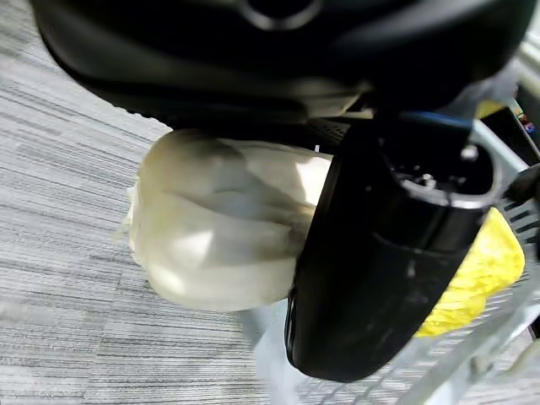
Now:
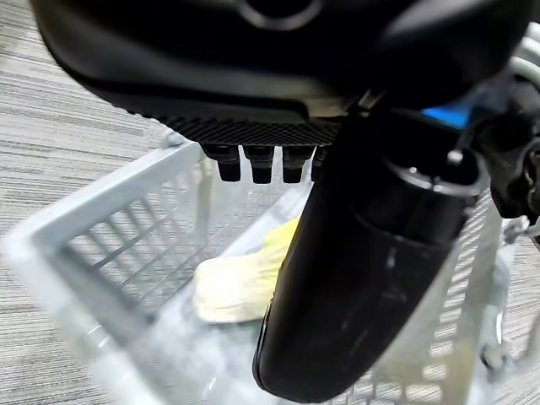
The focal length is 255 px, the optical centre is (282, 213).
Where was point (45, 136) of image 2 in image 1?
[72, 100]
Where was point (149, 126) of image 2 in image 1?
hidden
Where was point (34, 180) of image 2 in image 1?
[49, 139]
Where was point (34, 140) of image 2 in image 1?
[59, 101]
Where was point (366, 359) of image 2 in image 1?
on the gripper
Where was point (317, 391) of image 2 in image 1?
on the gripper
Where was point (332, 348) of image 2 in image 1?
on the gripper
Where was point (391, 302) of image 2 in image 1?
on the gripper
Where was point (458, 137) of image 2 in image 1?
on the gripper
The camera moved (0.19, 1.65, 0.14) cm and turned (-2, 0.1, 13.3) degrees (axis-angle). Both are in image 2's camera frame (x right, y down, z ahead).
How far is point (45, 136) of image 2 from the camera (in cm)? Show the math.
Same point in image 1: (72, 100)
Lens distortion: small
With the camera's turn undone = (72, 100) rotated by (2, -0.1, -13.3) degrees = (47, 142)
Parallax in y = 142 - 136 = 6 px, too small to triangulate
Depth ~ 73.4 cm
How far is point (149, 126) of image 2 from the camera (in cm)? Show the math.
Same point in image 1: hidden, so can't triangulate
Depth ~ 88.7 cm
